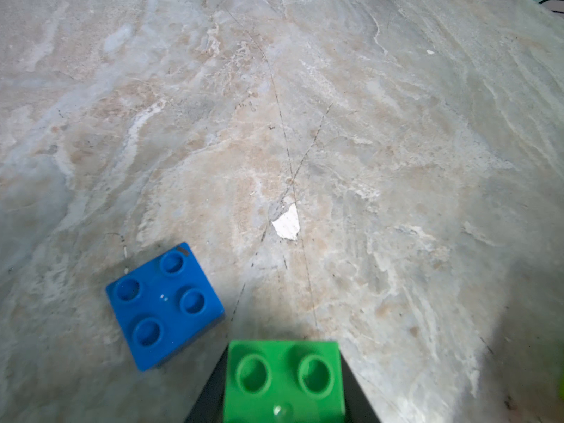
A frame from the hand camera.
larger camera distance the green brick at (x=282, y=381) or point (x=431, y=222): point (x=431, y=222)
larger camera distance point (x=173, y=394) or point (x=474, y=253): point (x=474, y=253)
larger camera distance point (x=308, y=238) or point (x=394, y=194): point (x=394, y=194)
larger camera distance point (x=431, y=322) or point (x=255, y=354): point (x=431, y=322)
